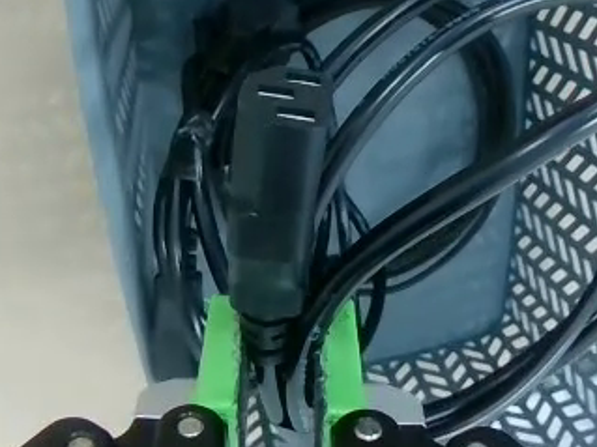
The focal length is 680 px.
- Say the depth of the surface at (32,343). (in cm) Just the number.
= 36.8
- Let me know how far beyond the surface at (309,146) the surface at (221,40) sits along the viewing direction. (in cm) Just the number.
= 14.5
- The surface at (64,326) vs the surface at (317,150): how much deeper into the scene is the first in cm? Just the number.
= 25.0
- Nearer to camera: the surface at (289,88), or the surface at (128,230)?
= surface at (289,88)
